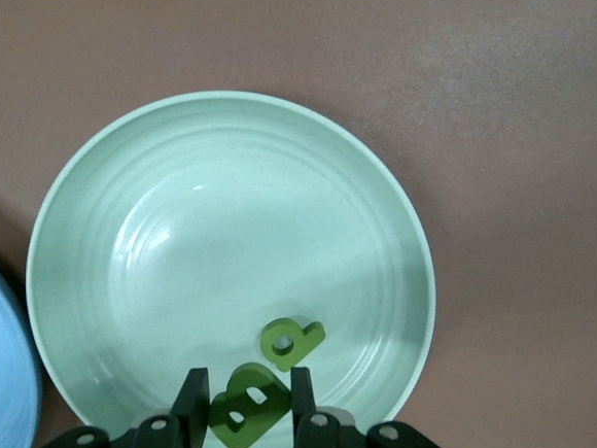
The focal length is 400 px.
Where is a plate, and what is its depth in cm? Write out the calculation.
Pixel: (221, 213)
Edges: (28, 267), (429, 256)
Size in the image = √((429 - 28)² + (267 - 256)²) = 401 px
Physical size ≈ 19.1 cm
Depth = focal length · physical size / size in the image = 400 · 19.1 / 401 = 19.1 cm
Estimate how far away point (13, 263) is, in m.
0.226
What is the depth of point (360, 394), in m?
0.205
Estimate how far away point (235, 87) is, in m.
0.200
